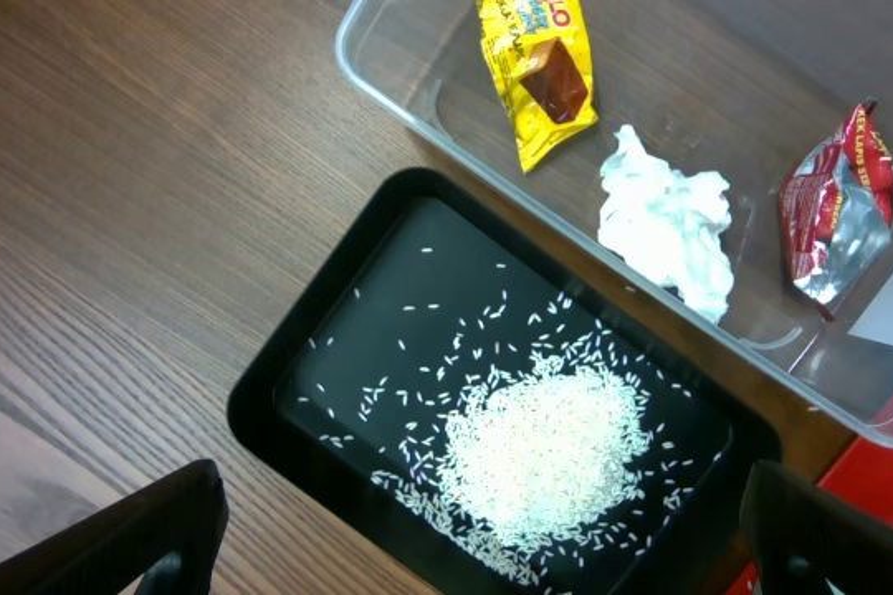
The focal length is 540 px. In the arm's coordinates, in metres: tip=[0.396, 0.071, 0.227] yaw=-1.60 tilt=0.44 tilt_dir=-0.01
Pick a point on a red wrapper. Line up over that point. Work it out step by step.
Red wrapper: pixel (839, 190)
Where the gripper would land: (490, 347)
Offset right in the picture ≈ 0.181 m
Offset up in the picture ≈ 0.089 m
Picture right, in the arm's axes = (cos(yaw), sin(yaw)) = (cos(-1.60), sin(-1.60)) = (-0.029, -1.000)
Picture up, in the arm's axes = (-sin(yaw), cos(yaw)) = (1.000, -0.029)
Move = offset right × picture right + offset up × picture up = 0.181 × (-0.029, -1.000) + 0.089 × (1.000, -0.029) = (0.084, -0.184) m
New position = tip + move = (0.396, 0.071) + (0.084, -0.184) = (0.480, -0.113) m
Distance to move = √(0.084² + (-0.184)²) = 0.202 m
Lined up before the move (within 0.02 m)? 0.202 ≥ 0.02, so no
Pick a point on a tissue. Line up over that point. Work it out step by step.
Tissue: pixel (665, 209)
Where the gripper would land: (490, 347)
Offset right in the picture ≈ 0.096 m
Offset up in the picture ≈ 0.081 m
Picture right, in the arm's axes = (cos(yaw), sin(yaw)) = (cos(-1.60), sin(-1.60)) = (-0.029, -1.000)
Picture up, in the arm's axes = (-sin(yaw), cos(yaw)) = (1.000, -0.029)
Move = offset right × picture right + offset up × picture up = 0.096 × (-0.029, -1.000) + 0.081 × (1.000, -0.029) = (0.078, -0.098) m
New position = tip + move = (0.396, 0.071) + (0.078, -0.098) = (0.474, -0.027) m
Distance to move = √(0.078² + (-0.098)²) = 0.125 m
Lined up before the move (within 0.02 m)? 0.125 ≥ 0.02, so no
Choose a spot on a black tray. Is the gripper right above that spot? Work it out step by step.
Black tray: pixel (331, 352)
Where the gripper would land: (490, 347)
Offset right in the picture ≈ -0.099 m
Offset up in the picture ≈ -0.005 m
Picture right, in the arm's axes = (cos(yaw), sin(yaw)) = (cos(-1.60), sin(-1.60)) = (-0.029, -1.000)
Picture up, in the arm's axes = (-sin(yaw), cos(yaw)) = (1.000, -0.029)
Move = offset right × picture right + offset up × picture up = -0.099 × (-0.029, -1.000) + (-0.005) × (1.000, -0.029) = (-0.002, 0.099) m
New position = tip + move = (0.396, 0.071) + (-0.002, 0.099) = (0.394, 0.170) m
Distance to move = √((-0.002)² + 0.099²) = 0.099 m
Lined up (within 0.02 m)? 0.099 ≥ 0.02, so no
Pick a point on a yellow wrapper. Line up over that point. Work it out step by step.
Yellow wrapper: pixel (523, 23)
Where the gripper would land: (490, 347)
Offset right in the picture ≈ 0.015 m
Offset up in the picture ≈ 0.171 m
Picture right, in the arm's axes = (cos(yaw), sin(yaw)) = (cos(-1.60), sin(-1.60)) = (-0.029, -1.000)
Picture up, in the arm's axes = (-sin(yaw), cos(yaw)) = (1.000, -0.029)
Move = offset right × picture right + offset up × picture up = 0.015 × (-0.029, -1.000) + 0.171 × (1.000, -0.029) = (0.171, -0.020) m
New position = tip + move = (0.396, 0.071) + (0.171, -0.020) = (0.567, 0.051) m
Distance to move = √(0.171² + (-0.020)²) = 0.172 m
Lined up before the move (within 0.02 m)? 0.172 ≥ 0.02, so no
